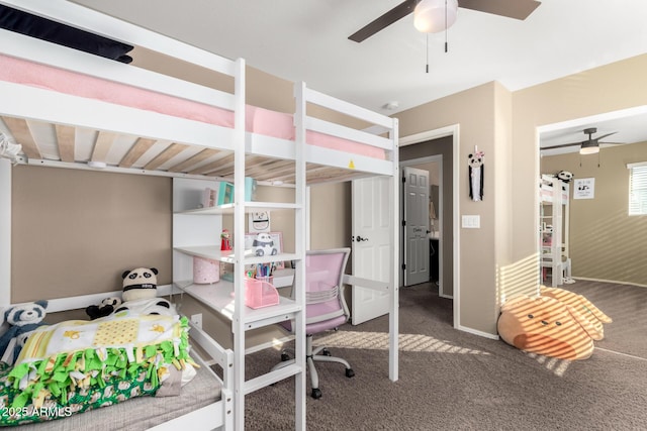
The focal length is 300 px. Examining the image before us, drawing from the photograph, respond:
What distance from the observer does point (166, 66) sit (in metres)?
2.13

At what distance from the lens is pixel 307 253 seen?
6.20 ft

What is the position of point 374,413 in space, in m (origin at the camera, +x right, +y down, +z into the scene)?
(0.30, 1.15, 1.73)

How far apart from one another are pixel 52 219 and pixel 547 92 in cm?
411

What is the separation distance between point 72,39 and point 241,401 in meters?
1.48

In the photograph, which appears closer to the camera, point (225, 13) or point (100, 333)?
point (100, 333)

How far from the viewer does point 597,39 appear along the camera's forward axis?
223 cm

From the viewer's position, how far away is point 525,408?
176 cm

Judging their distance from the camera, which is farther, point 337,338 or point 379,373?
point 337,338

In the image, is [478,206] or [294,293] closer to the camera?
[294,293]

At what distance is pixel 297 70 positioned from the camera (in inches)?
104

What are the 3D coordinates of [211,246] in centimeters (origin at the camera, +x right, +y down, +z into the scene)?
(-83, 23, 220)

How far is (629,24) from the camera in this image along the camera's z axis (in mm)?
2051

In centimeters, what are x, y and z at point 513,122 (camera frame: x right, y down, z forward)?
(198, -97, 311)

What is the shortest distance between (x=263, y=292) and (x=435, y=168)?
17.3ft

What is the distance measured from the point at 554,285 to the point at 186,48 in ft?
16.3

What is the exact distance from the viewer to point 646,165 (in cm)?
409

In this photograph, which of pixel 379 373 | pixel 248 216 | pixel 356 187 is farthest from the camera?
pixel 356 187

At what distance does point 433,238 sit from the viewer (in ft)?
18.4

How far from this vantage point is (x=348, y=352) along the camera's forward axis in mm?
2512

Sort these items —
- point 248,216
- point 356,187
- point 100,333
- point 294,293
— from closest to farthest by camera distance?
1. point 100,333
2. point 294,293
3. point 248,216
4. point 356,187

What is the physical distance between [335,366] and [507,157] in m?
2.63

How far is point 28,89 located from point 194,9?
1.40 meters
